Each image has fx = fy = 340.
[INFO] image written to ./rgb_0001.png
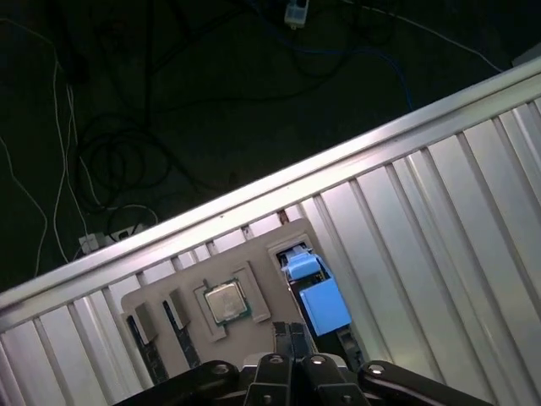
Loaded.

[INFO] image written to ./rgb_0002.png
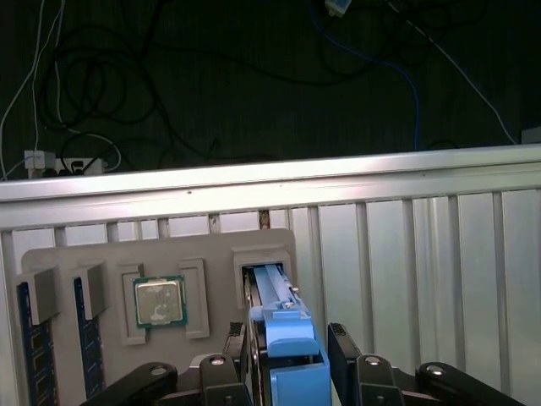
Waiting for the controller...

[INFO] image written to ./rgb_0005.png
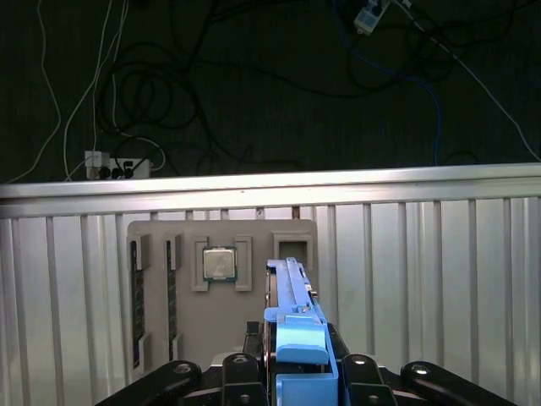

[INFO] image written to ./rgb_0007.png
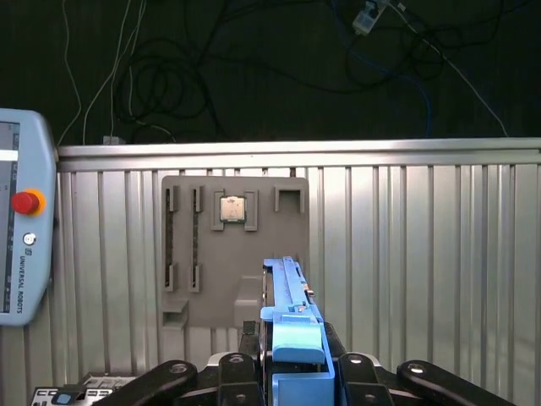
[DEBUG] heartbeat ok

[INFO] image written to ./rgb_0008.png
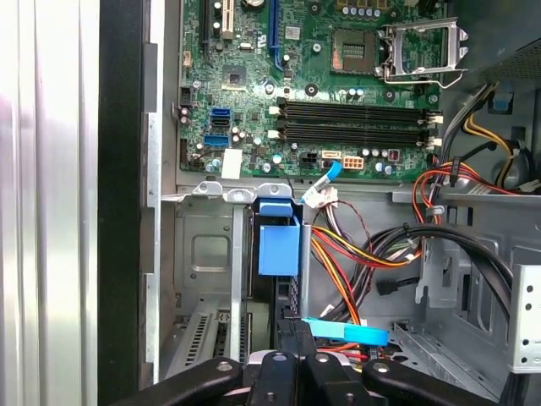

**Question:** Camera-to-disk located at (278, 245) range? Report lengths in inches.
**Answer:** 6.8 inches

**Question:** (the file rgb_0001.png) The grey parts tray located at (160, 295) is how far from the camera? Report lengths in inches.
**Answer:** 12.5 inches

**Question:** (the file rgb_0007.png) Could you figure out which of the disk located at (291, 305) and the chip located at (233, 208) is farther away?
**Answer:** the chip

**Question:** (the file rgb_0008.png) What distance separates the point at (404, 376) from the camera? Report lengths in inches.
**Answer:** 3.9 inches

